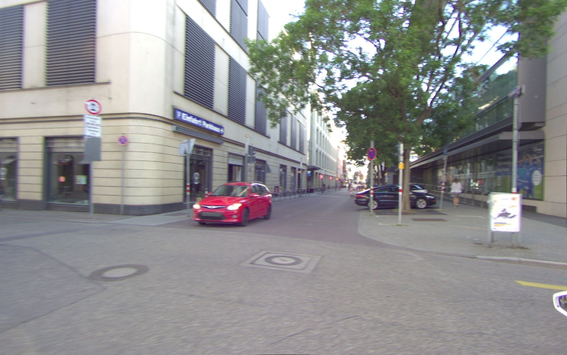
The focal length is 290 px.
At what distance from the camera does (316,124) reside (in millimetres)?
57184

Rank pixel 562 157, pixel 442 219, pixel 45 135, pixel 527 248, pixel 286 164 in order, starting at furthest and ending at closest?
pixel 286 164
pixel 45 135
pixel 562 157
pixel 442 219
pixel 527 248

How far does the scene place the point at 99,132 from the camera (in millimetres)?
11544

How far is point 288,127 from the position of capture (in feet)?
118

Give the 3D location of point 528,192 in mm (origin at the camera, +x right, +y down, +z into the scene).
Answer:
(12370, 629, 14841)

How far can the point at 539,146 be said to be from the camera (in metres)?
14.0

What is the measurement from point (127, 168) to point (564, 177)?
18574 mm

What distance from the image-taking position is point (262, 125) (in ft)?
87.9

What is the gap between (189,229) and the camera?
8.63 m

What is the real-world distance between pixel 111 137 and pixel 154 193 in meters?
3.01

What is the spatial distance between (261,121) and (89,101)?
16.3m

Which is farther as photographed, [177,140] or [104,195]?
[177,140]

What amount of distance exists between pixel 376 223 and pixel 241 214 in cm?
489

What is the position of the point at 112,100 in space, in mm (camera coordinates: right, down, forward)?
(-7639, -3357, 12813)

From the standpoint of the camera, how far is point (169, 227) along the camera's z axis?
878cm

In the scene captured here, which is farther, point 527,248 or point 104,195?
point 104,195

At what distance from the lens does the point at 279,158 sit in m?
32.4

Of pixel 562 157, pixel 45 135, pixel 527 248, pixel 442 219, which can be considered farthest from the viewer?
pixel 45 135

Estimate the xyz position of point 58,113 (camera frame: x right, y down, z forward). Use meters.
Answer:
(-10.75, -3.01, 13.74)

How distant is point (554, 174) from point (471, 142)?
511 centimetres

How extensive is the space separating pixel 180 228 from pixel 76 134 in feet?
28.6

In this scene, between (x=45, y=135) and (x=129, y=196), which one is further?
(x=45, y=135)

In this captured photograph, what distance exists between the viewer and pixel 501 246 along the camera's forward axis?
6.81m
